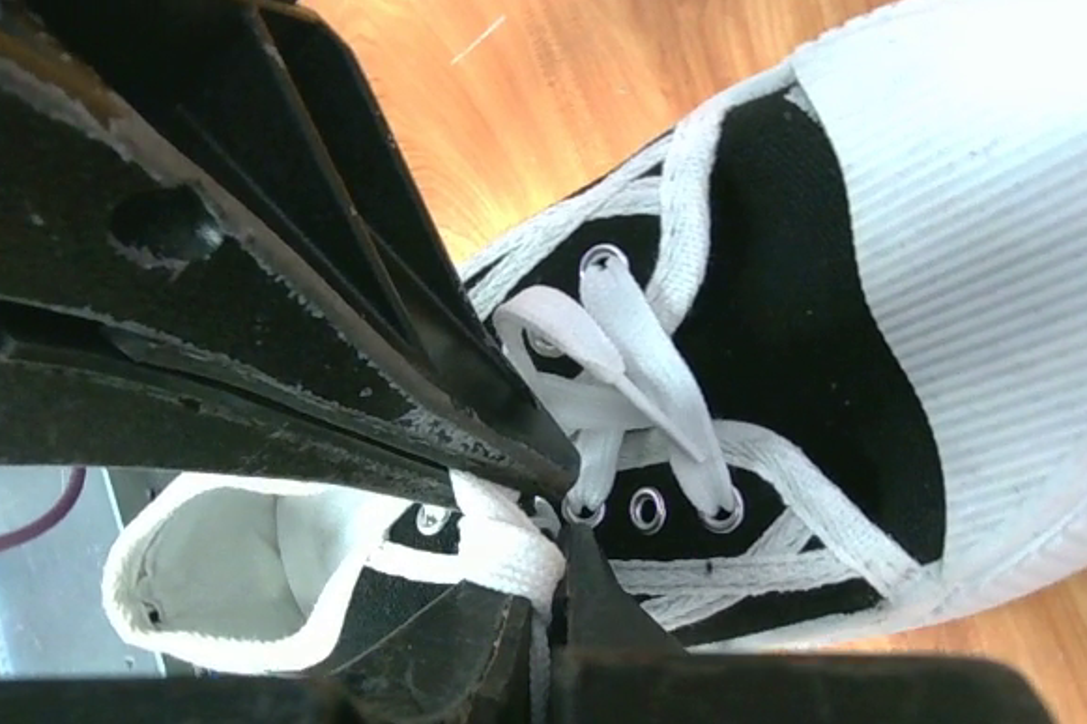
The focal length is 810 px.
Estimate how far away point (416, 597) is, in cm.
15.7
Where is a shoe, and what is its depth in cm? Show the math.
Position in the image: (910, 326)
Endpoints: (806, 46), (1069, 573)
Size in pixels = √((1069 - 806)² + (573 - 46)²) = 589 px
Real size ≈ 8.5 cm
Depth = focal length · real size / size in pixels = 810 · 8.5 / 589 = 11.7 cm
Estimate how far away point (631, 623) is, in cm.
9.4
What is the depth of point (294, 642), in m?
0.171
